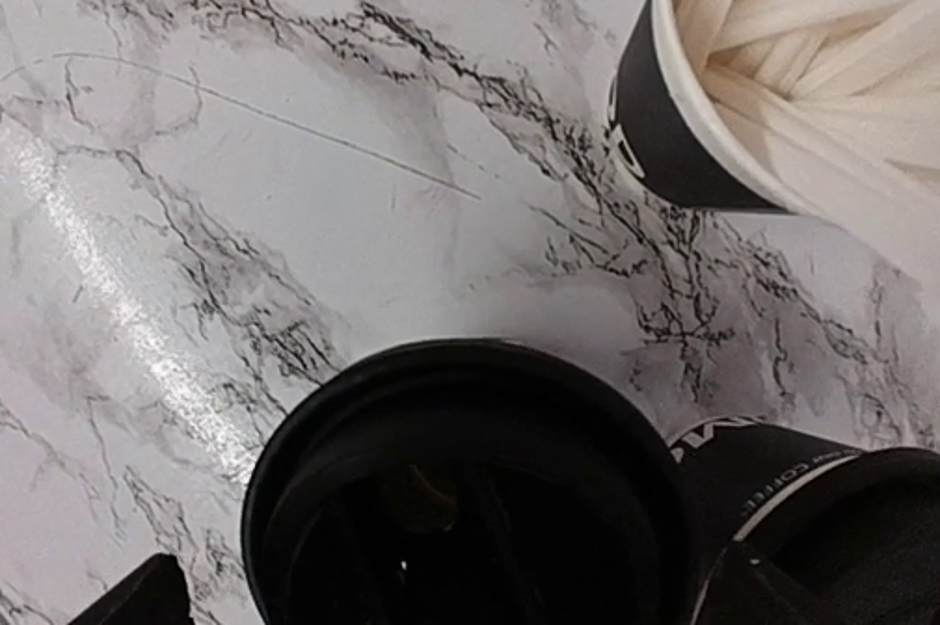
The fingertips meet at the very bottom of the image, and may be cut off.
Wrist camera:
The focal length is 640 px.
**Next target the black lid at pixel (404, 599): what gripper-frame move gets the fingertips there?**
0.8 cm left, 0.4 cm down, 0.2 cm forward

